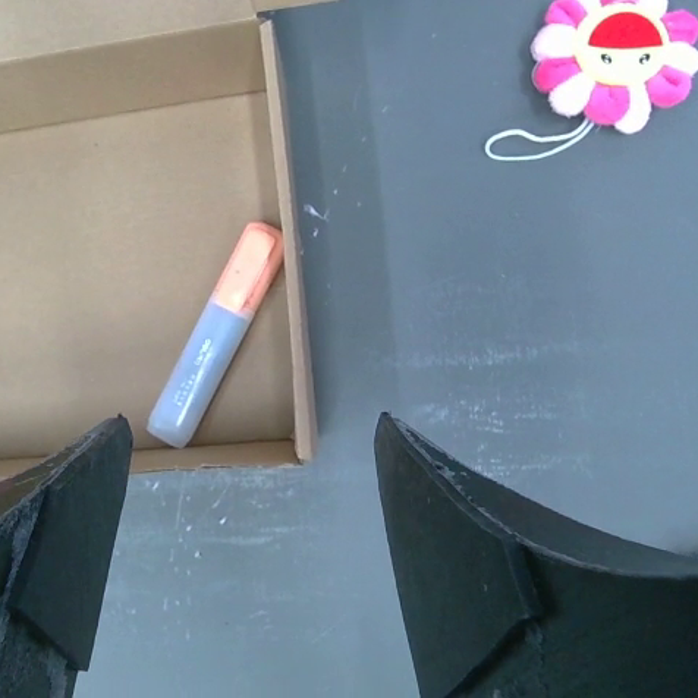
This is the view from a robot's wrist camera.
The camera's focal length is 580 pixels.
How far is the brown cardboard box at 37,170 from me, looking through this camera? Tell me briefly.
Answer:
Its depth is about 0.309 meters.
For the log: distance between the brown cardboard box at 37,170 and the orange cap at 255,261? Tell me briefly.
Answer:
roughly 0.136 meters
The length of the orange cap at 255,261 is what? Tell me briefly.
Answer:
About 0.044 meters, I think.
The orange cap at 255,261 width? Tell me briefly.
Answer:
0.022 meters, roughly.
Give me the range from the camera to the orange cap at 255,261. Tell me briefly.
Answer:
About 0.273 meters from the camera.
